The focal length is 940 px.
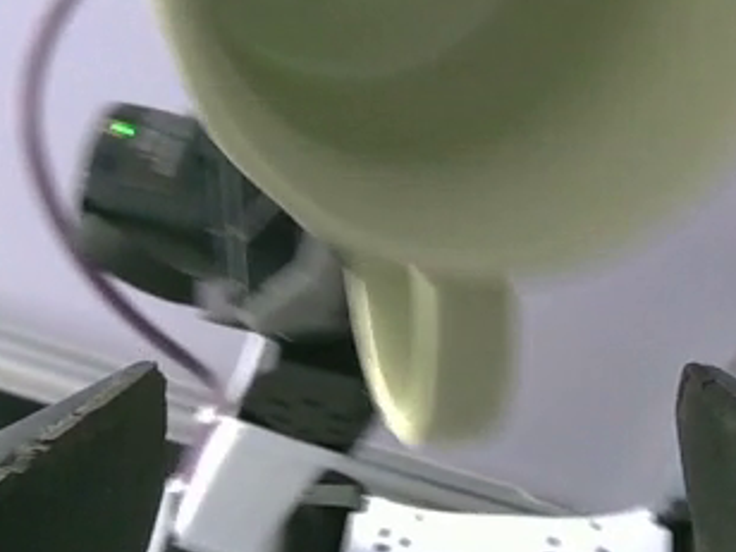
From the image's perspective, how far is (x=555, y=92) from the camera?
0.155m

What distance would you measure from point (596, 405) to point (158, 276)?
0.591m

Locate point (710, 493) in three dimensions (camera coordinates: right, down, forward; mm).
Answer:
(47, 30, 126)

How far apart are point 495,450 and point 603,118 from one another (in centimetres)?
77.7

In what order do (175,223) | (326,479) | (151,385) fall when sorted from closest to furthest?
(151,385) < (175,223) < (326,479)

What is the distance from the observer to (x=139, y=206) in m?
0.322

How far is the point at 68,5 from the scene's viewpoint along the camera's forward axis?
2.327ft

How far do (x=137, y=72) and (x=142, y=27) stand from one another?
0.120 feet

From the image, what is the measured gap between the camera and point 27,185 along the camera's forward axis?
0.794 meters

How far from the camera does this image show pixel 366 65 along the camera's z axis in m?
0.171

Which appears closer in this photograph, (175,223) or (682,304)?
(175,223)

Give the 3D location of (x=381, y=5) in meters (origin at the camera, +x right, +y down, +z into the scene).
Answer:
(0.003, -0.049, 0.171)

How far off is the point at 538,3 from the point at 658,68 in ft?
0.110

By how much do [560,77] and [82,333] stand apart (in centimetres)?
77.1

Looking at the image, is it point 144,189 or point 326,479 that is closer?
point 144,189

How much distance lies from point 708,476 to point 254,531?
0.429 m

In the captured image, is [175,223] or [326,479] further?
[326,479]

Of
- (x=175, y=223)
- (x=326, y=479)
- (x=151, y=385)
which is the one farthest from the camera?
(x=326, y=479)

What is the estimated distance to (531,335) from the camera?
81.7 cm

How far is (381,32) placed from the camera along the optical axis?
0.172 meters

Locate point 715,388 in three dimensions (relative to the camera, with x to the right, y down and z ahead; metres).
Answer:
(0.048, 0.015, 0.125)

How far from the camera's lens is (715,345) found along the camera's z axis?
0.799 m

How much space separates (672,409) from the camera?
84.4 cm
